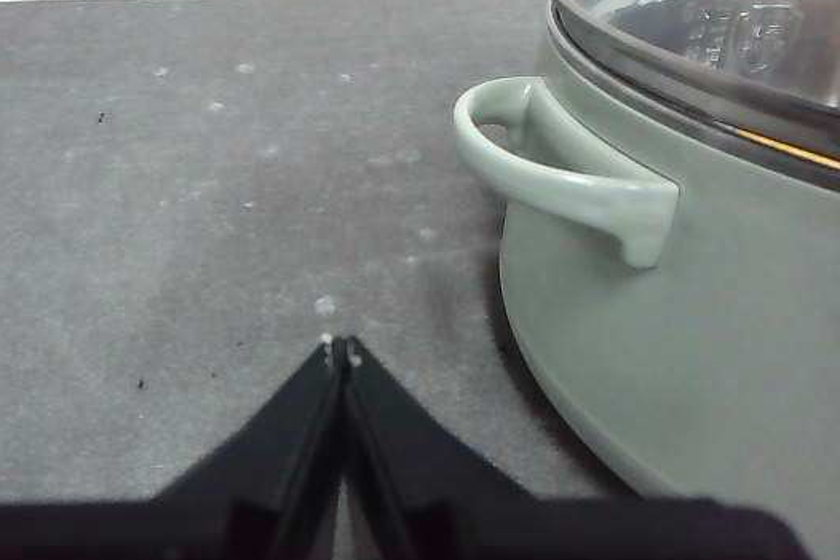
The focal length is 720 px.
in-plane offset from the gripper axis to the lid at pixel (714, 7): right by 16 cm, then up by 5 cm
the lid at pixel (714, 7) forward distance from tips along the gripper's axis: 20 cm
